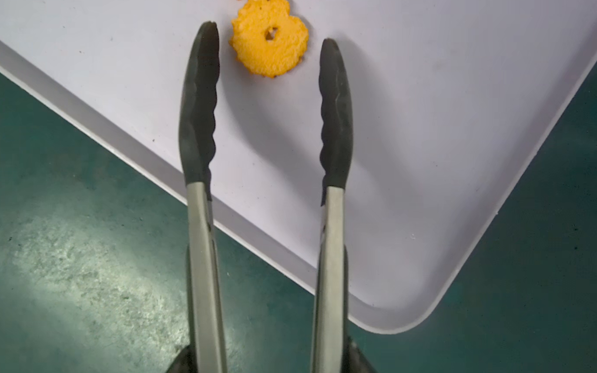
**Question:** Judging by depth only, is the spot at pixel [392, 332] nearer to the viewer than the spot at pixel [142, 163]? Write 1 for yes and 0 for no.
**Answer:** 0

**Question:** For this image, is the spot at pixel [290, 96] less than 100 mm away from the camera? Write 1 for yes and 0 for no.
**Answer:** 0

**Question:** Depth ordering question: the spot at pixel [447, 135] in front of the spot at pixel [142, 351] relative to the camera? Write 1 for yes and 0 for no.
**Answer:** 0

